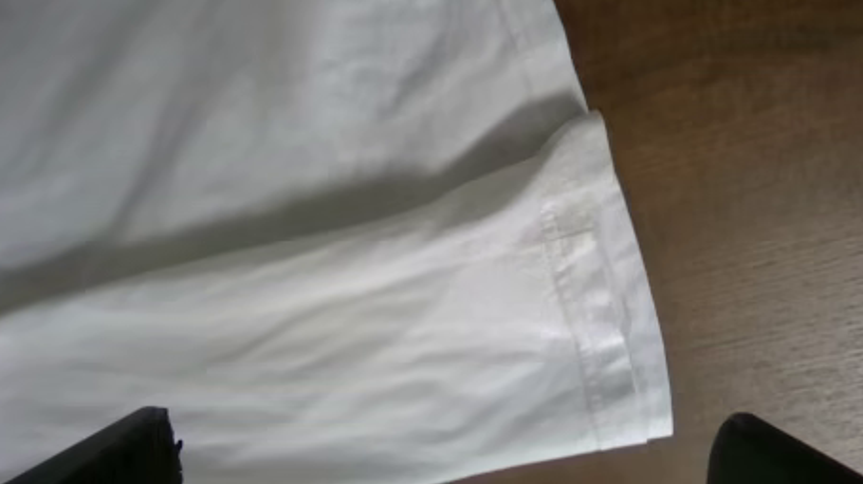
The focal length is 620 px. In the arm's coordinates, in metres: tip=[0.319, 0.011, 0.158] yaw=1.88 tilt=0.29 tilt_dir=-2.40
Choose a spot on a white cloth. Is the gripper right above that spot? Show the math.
White cloth: pixel (228, 205)
Where the gripper would land: (495, 235)
Gap right in the image ≈ -0.118 m
Gap up in the image ≈ 0.009 m
Image right, in the arm's axes = (cos(yaw), sin(yaw)) = (cos(1.88), sin(1.88)) = (-0.304, 0.953)
Image up, in the arm's axes = (-sin(yaw), cos(yaw)) = (-0.953, -0.304)
Move = gap right × image right + gap up × image up = -0.118 × (-0.304, 0.953) + 0.009 × (-0.953, -0.304) = (0.027, -0.115) m
New position = tip + move = (0.319, 0.011) + (0.027, -0.115) = (0.346, -0.104) m
Length of the move = √(0.027² + (-0.115)²) = 0.118 m
Lined up (within 0.02 m)? 0.118 ≥ 0.02, so no
